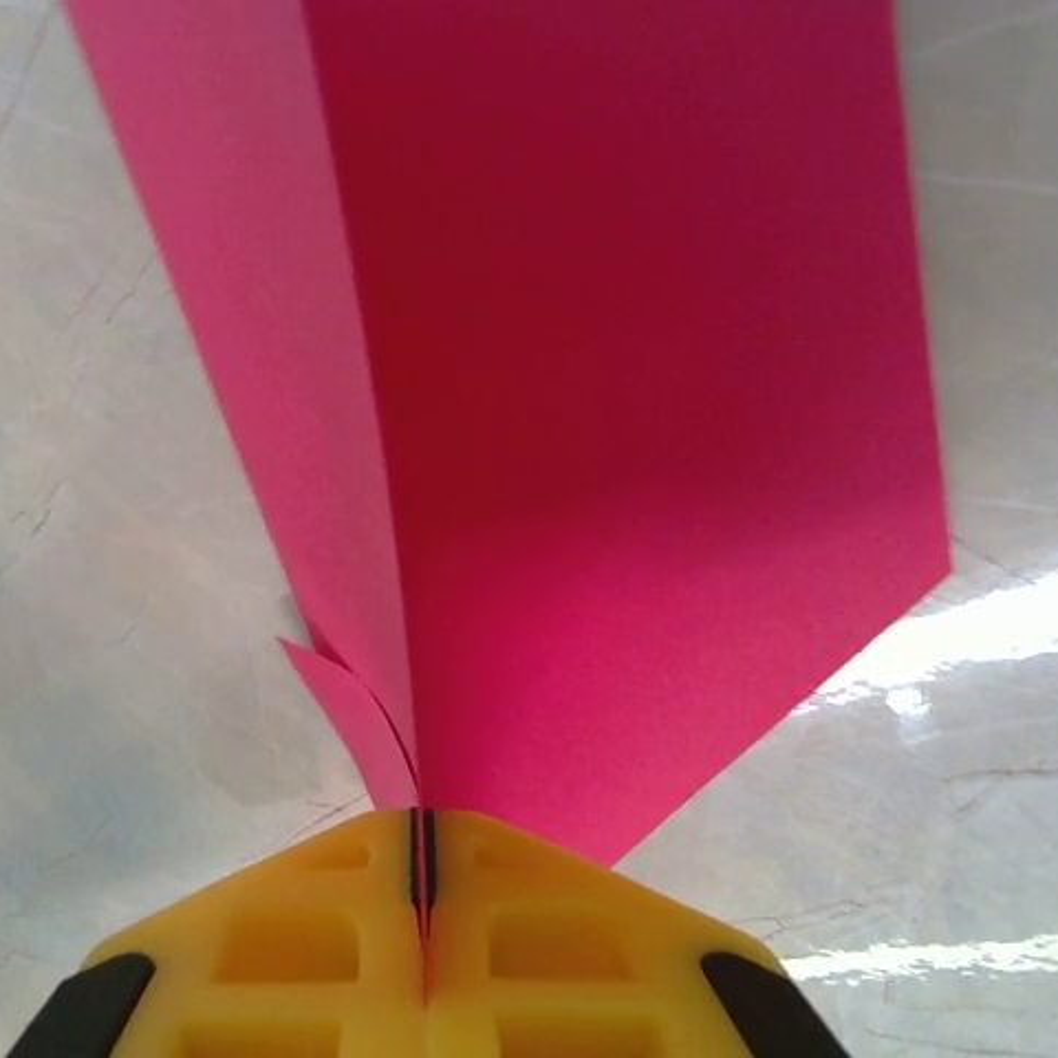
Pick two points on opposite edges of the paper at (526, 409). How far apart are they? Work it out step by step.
Actual span ≈ 9.3 cm
Endpoints: (238, 441), (926, 367)
Span in the image = √((926 − 238)² + (441 − 367)²) = 692 px
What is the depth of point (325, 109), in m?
0.099
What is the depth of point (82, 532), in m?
0.165
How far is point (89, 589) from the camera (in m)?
0.172
